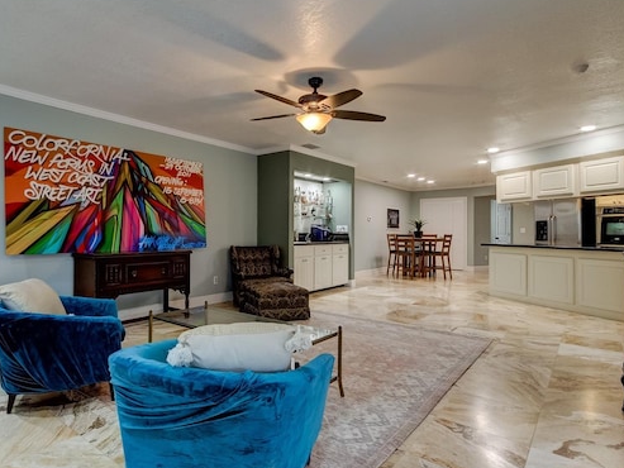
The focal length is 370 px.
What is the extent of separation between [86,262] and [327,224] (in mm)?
4874

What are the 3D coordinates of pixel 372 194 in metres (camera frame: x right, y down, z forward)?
(1.58, -1.06, 9.88)

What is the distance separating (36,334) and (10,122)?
2635mm

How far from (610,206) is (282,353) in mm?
6326

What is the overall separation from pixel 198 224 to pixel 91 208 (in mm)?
1455

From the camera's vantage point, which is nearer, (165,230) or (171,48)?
(171,48)

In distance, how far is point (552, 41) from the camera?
2.80m

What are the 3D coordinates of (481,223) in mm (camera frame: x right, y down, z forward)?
(4877, -317, 11010)

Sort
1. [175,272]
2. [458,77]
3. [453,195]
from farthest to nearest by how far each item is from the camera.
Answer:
[453,195] > [175,272] > [458,77]

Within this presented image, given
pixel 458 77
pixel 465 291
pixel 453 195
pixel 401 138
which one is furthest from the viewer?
pixel 453 195

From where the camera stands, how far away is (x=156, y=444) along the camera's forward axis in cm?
131

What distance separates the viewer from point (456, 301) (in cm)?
617

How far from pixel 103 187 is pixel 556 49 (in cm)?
459

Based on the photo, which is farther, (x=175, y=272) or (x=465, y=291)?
(x=465, y=291)

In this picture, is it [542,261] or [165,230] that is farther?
[542,261]

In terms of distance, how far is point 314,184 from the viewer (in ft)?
25.6

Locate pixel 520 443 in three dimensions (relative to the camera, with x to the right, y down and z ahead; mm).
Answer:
(1126, 1134, 2086)

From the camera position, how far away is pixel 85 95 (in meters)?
3.74

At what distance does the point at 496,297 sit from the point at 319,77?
16.5ft

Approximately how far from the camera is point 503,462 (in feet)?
6.26

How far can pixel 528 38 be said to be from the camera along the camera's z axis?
2752 mm

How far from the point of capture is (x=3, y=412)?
7.33 ft

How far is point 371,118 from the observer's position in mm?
3364
